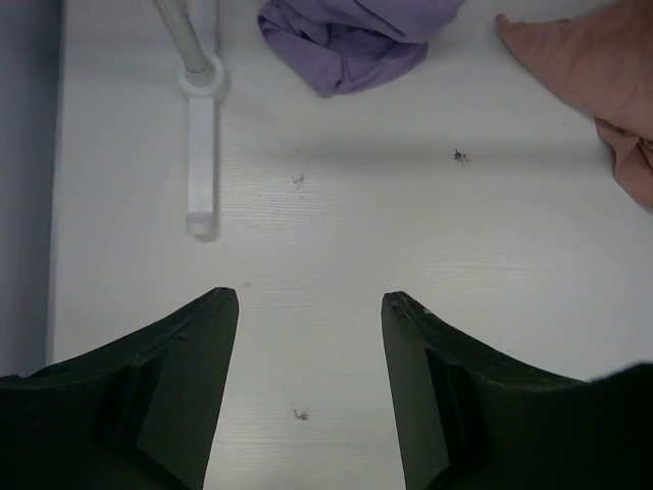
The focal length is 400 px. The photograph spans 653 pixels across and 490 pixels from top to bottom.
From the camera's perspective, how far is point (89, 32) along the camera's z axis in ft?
1.591

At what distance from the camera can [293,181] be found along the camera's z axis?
474mm

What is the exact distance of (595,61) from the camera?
474mm

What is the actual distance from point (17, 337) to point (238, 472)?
0.288 metres

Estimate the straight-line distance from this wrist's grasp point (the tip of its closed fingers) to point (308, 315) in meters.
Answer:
0.316

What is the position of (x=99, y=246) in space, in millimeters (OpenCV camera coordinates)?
(-260, -6, 463)

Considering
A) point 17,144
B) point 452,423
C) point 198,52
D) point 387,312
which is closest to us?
point 452,423

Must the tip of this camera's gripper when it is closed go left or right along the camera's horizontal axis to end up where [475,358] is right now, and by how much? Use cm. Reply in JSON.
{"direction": "right", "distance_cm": 3.7}

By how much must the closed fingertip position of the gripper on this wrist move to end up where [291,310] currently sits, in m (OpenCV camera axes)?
(-0.030, 0.052, 0.311)

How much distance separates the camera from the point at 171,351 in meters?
0.088

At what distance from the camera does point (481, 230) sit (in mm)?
473

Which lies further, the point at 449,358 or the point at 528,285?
the point at 528,285

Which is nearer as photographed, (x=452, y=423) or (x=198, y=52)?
(x=452, y=423)

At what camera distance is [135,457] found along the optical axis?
0.237ft

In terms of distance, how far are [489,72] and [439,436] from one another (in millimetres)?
520

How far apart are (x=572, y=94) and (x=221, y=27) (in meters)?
0.438

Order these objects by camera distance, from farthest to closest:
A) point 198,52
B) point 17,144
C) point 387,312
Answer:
point 17,144 → point 198,52 → point 387,312

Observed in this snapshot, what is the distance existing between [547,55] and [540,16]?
0.069m

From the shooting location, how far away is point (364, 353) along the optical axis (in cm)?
45.8

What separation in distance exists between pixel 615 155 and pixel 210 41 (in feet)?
1.667

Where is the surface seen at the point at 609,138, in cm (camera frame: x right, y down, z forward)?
(34.8, -13.7, 47.8)

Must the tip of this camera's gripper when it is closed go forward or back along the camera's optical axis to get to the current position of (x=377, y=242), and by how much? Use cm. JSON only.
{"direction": "forward", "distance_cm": 32.0}

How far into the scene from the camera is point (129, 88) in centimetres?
48.0

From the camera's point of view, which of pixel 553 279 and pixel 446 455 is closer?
pixel 446 455

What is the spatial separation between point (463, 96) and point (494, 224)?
162 millimetres

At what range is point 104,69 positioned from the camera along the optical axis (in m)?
0.481

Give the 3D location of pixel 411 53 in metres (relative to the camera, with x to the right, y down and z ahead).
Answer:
(0.107, -0.236, 0.472)
